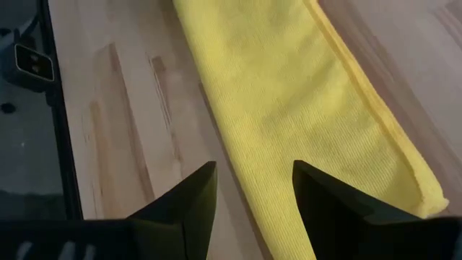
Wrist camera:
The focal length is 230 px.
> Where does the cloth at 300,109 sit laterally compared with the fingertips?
5.2 centimetres right.
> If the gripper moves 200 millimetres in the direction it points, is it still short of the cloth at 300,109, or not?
No.
